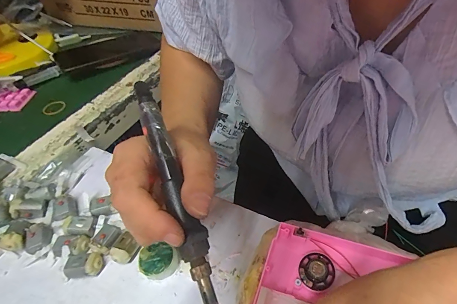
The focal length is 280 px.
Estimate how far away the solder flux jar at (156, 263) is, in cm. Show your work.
Edges: (138, 260), (180, 260)
Real span ≈ 3.9 cm
Apparent span = 180 − 138 = 42 px
Distance from the camera = focal length × real span ÷ apparent span = 280 × 3.9 ÷ 42 = 26.0 cm
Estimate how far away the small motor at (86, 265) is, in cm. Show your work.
Edges: (63, 268), (105, 262)
Real span ≈ 3.9 cm
Apparent span = √((105 − 63)² + (268 − 262)²) = 42 px
Distance from the camera = focal length × real span ÷ apparent span = 280 × 3.9 ÷ 42 = 26.0 cm
